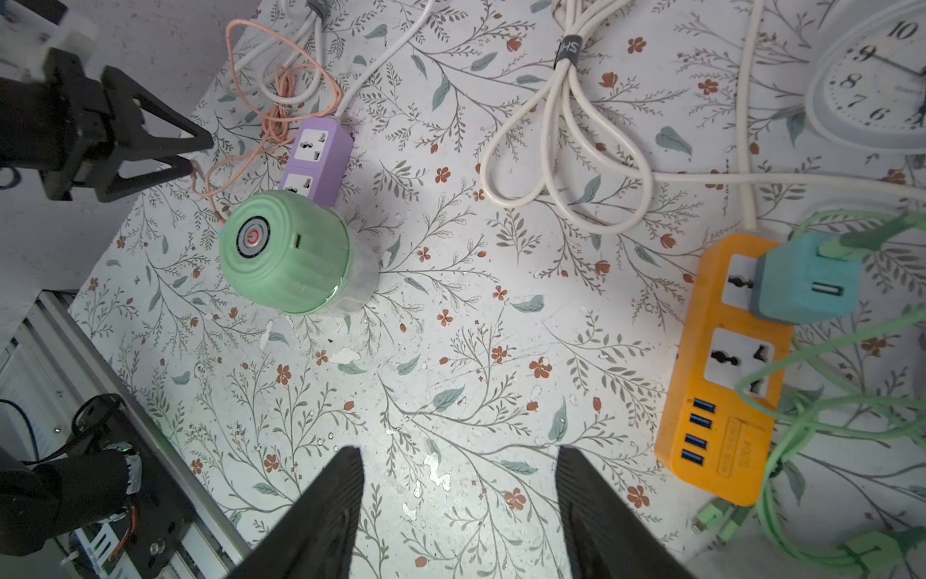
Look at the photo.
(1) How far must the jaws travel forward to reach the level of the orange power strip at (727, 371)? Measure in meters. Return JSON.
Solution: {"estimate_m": 0.10}
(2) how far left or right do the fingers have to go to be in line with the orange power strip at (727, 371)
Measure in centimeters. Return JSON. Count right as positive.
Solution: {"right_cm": 17}
